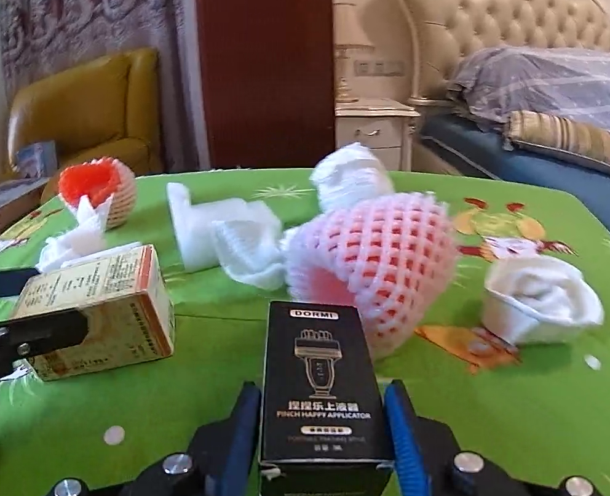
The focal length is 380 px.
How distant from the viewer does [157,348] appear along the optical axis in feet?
0.68

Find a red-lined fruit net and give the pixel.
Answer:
[98,189]

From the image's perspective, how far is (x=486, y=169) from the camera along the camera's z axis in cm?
124.9

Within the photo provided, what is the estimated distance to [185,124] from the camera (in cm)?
171.5

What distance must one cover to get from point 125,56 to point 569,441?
1871mm

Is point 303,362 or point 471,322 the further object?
point 471,322

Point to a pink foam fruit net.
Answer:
(378, 272)

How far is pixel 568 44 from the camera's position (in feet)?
5.16

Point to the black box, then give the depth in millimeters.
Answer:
(318, 423), 101 millimeters

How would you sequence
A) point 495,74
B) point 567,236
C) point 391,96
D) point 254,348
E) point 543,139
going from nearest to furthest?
point 254,348
point 567,236
point 543,139
point 495,74
point 391,96

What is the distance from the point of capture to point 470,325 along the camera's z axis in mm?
220

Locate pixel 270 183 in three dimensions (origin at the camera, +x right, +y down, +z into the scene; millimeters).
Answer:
(-42, -80, 468)

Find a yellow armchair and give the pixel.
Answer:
(91, 110)

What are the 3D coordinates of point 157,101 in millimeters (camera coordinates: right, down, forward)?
(-688, -701, 1601)

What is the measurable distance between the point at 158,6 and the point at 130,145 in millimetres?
769

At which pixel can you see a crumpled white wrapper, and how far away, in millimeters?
[540, 294], 196 millimeters

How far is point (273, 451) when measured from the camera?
0.09m

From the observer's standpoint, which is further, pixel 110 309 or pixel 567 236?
pixel 567 236

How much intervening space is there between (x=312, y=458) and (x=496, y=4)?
222.5 cm

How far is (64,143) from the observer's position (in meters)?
1.42

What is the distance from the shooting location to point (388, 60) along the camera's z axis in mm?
1781
